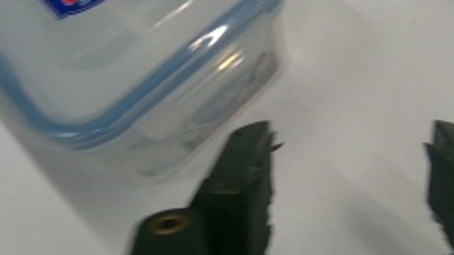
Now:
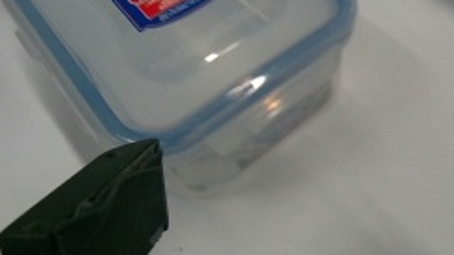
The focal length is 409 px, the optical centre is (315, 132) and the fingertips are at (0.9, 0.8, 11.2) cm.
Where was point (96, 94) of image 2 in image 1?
[19, 90]
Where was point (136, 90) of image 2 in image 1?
[60, 82]
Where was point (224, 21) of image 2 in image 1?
[147, 0]
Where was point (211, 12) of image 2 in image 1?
out of view
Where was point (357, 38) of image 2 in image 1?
[295, 4]
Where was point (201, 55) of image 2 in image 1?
[126, 38]
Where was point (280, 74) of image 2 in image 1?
[207, 50]
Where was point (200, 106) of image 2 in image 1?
[127, 91]
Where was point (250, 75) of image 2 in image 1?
[176, 55]
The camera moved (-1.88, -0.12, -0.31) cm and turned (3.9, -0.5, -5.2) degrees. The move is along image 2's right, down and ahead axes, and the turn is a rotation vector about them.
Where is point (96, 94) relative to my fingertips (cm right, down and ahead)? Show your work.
In image 1: (19, 90)
Lens distortion: small
With the camera's turn undone = (19, 90) rotated by (-3.9, 0.5, 5.2) degrees = (30, 92)
Disparity in x = 30 - 96 = -66 px
Pixels from centre = 30 - 315 = -285 px
Depth = (focal length * move right - pixels from centre * move ahead) / disparity = (409 * (-1.88) - (-285) * (-0.31)) / (-66) = (-768.92 - 88.35) / (-66) = -857.27 / (-66) = 13.0 cm
Right of the camera = (x - centre x) * depth / focal length = (96 - 315) * 13.0 / 409 = -7.0 cm
Down from the camera = (y - centre y) * depth / focal length = (94 - 132) * 13.0 / 409 = -1.2 cm
Offset = (right, down, depth) - fingertips = (-7.0, -1.2, 13.0) - (0.9, 0.8, 11.2) = (-7.9, -2.0, 1.8) cm
Between the fingers? no
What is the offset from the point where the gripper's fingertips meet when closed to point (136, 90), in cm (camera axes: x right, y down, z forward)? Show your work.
In image 1: (60, 82)
Lens distortion: small
With the camera's turn undone = (60, 82) rotated by (-3.9, 0.5, 5.2) degrees = (71, 88)
Disparity in x = 71 - 136 = -65 px
Pixels from centre = 71 - 315 = -244 px
Depth = (focal length * move right - pixels from centre * move ahead) / disparity = (409 * (-1.88) - (-244) * (-0.31)) / (-65) = (-768.92 - 75.64) / (-65) = -844.56 / (-65) = 13.0 cm
Right of the camera = (x - centre x) * depth / focal length = (136 - 315) * 13.0 / 409 = -5.7 cm
Down from the camera = (y - centre y) * depth / focal length = (90 - 132) * 13.0 / 409 = -1.3 cm
Offset = (right, down, depth) - fingertips = (-5.7, -1.3, 13.0) - (0.9, 0.8, 11.2) = (-6.6, -2.1, 1.8) cm
Between the fingers? no
